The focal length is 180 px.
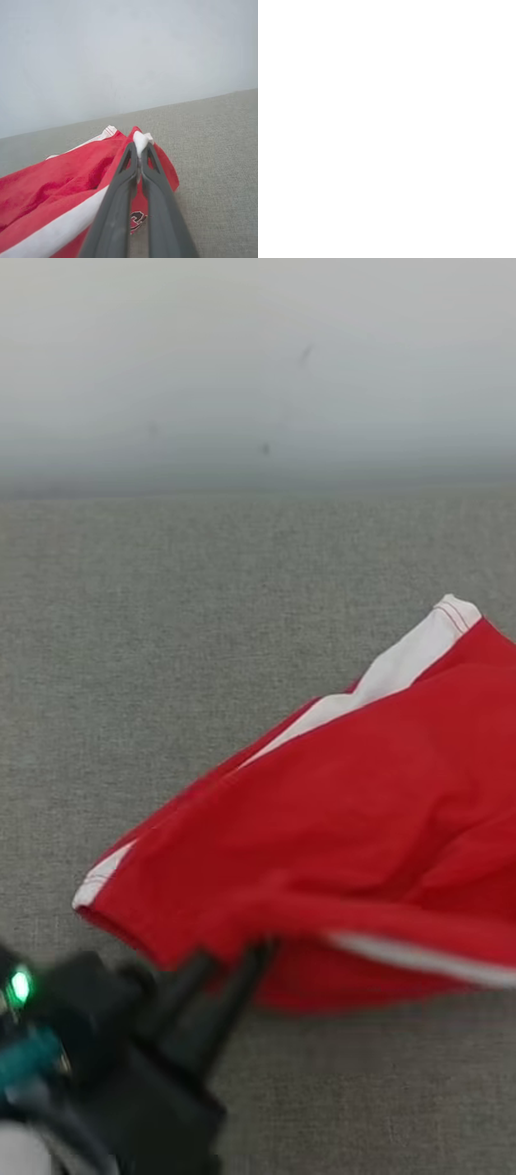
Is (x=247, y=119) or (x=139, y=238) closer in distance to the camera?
(x=139, y=238)

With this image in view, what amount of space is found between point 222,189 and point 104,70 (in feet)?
1.597

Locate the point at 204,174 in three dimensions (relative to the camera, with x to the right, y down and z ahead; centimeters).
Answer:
(9.4, 5.7, 21.3)

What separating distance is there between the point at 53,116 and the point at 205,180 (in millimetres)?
632

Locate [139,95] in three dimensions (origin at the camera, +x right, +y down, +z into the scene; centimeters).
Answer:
(3.5, -11.2, 59.1)

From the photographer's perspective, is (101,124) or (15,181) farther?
(101,124)

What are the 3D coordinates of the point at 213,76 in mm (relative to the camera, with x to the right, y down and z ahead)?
(257, -161, 513)

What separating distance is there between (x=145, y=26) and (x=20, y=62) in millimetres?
423

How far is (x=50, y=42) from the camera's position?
1.791 feet

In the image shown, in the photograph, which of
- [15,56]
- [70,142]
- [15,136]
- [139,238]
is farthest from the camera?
[15,56]

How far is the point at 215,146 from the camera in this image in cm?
24.6

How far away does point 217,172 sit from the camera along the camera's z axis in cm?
21.0

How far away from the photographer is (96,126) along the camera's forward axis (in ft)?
1.383

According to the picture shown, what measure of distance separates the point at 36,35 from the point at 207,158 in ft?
1.922

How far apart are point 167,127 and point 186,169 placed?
0.109 metres

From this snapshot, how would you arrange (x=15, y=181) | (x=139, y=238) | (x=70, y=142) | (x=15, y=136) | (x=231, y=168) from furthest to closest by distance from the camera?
(x=15, y=136)
(x=70, y=142)
(x=15, y=181)
(x=231, y=168)
(x=139, y=238)

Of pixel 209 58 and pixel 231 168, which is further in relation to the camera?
pixel 209 58

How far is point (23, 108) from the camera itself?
2.313ft

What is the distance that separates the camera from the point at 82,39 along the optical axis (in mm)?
524

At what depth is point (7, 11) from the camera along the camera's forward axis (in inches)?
20.41

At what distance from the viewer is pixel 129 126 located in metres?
0.367

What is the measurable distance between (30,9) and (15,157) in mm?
411

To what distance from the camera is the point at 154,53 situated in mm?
510
